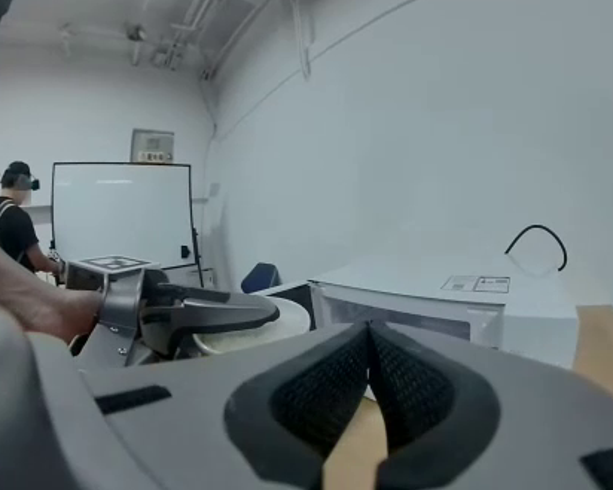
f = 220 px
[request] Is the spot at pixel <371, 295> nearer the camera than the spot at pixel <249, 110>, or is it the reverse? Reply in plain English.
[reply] Looking at the spot at pixel <371, 295> and the spot at pixel <249, 110>, what sits nearer the lens is the spot at pixel <371, 295>.
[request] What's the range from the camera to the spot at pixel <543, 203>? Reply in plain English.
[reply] The distance from the camera to the spot at pixel <543, 203> comes out to 0.42 m.
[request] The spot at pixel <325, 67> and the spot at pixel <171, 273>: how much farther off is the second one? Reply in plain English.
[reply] With the spot at pixel <325, 67> set to zero depth, the spot at pixel <171, 273> sits at 0.88 m.
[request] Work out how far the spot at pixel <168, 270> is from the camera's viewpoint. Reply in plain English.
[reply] The z-distance from the camera to the spot at pixel <168, 270> is 1.88 m.
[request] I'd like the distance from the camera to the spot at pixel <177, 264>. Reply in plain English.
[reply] Looking through the camera, the spot at pixel <177, 264> is about 1.90 m away.
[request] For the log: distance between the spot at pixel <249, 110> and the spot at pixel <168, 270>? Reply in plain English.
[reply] Between the spot at pixel <249, 110> and the spot at pixel <168, 270>, the distance is 1.47 m.
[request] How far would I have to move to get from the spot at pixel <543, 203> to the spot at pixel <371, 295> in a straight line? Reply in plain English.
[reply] Taking depth into account, the spot at pixel <543, 203> and the spot at pixel <371, 295> are 0.64 m apart.
